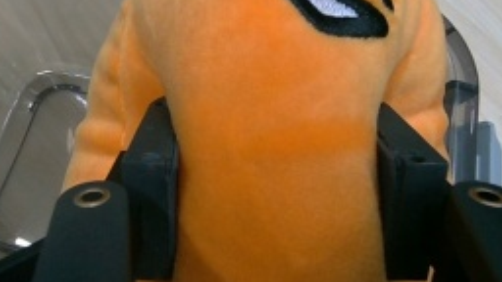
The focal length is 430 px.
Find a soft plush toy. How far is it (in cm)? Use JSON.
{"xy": [277, 30], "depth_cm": 7.3}
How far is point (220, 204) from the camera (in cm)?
7.5
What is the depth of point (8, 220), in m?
0.244
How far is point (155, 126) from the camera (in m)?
0.084
